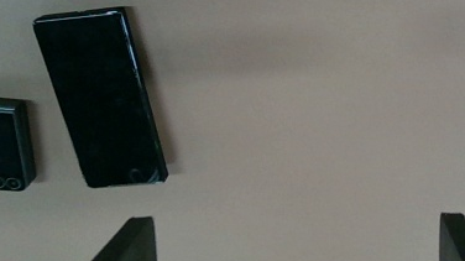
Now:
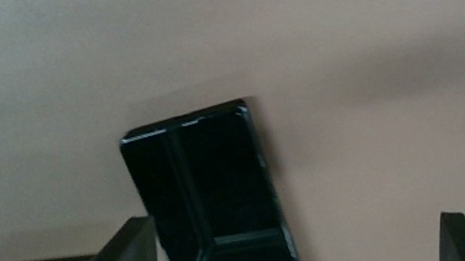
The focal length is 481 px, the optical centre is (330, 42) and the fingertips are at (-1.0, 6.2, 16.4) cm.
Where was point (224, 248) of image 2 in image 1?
[100, 109]
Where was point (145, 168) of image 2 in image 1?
[49, 43]
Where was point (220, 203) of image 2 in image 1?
[98, 76]
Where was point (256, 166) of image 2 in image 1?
[127, 55]
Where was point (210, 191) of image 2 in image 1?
[93, 67]
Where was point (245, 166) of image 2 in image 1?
[119, 53]
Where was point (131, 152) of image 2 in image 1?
[40, 30]
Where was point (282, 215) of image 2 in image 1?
[143, 94]
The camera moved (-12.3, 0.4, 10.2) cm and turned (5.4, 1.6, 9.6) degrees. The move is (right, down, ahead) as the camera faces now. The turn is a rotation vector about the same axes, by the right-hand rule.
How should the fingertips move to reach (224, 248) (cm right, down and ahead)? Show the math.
In image 1: (100, 109)
Lens distortion: small
Corrected for the turn = (100, 109) rotated by (-5.4, -1.6, -9.6) degrees = (97, 197)
Disparity in x = 97 − 224 = -127 px
Pixels from centre = 97 − 330 = -233 px
Depth = (focal length × move right − pixels from centre × move ahead) / disparity = (481 × (-12.3) − (-233) × 10.2) / (-127) = (-5916.3 − (-2376.6)) / (-127) = -3539.7 / (-127) = 27.9 cm
Right of the camera = (x − centre x) × depth / focal length = (224 − 330) × 27.9 / 481 = -6.1 cm
Down from the camera = (y − centre y) × depth / focal length = (248 − 42) × 27.9 / 481 = 11.9 cm
Offset = (right, down, depth) − fingertips = (-6.1, 11.9, 27.9) − (-1.0, 6.2, 16.4) = (-5.1, 5.7, 11.5) cm
Between the fingers? no
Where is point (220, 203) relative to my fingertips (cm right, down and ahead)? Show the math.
In image 1: (98, 76)
Lens distortion: small
Corrected for the turn = (98, 76) rotated by (-5.4, -1.6, -9.6) degrees = (91, 163)
Disparity in x = 91 − 220 = -129 px
Pixels from centre = 91 − 330 = -239 px
Depth = (focal length × move right − pixels from centre × move ahead) / disparity = (481 × (-12.3) − (-239) × 10.2) / (-129) = (-5916.3 − (-2437.8)) / (-129) = -3478.5 / (-129) = 27.0 cm
Right of the camera = (x − centre x) × depth / focal length = (220 − 330) × 27.0 / 481 = -6.2 cm
Down from the camera = (y − centre y) × depth / focal length = (203 − 42) × 27.0 / 481 = 9.0 cm
Offset = (right, down, depth) − fingertips = (-6.2, 9.0, 27.0) − (-1.0, 6.2, 16.4) = (-5.2, 2.8, 10.6) cm
Between the fingers? no
